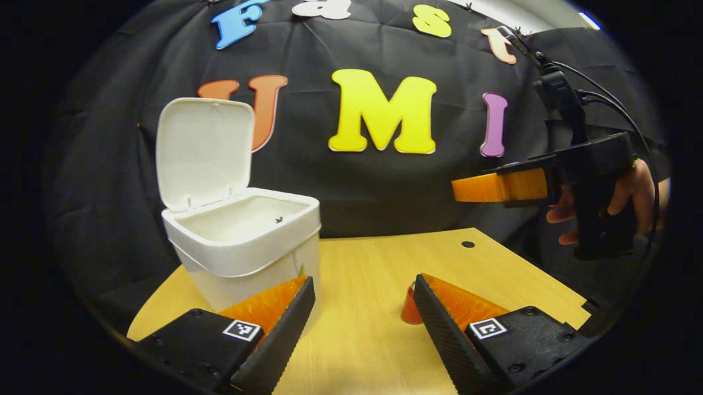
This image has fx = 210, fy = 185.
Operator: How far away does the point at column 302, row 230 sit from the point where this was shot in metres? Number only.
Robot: 0.275
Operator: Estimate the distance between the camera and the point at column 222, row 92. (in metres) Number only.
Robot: 0.514
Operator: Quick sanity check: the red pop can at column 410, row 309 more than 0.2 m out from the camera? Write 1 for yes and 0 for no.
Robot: 1
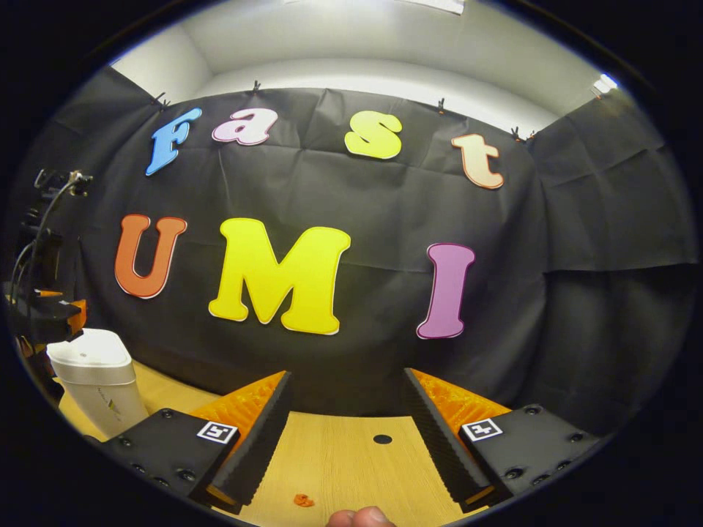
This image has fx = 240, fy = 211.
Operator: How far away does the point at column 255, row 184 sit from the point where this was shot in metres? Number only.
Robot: 0.614
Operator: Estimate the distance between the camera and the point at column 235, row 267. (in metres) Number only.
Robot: 0.566
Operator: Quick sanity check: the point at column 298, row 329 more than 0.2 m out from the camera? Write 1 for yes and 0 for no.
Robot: 1
